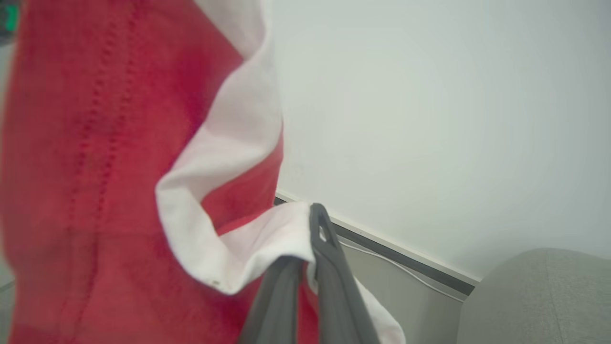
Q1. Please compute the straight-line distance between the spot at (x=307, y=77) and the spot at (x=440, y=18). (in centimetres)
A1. 33 centimeters

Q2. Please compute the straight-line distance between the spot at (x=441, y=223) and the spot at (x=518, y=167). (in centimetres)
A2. 21 centimeters

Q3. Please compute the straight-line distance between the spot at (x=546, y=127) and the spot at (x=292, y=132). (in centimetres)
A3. 60 centimeters

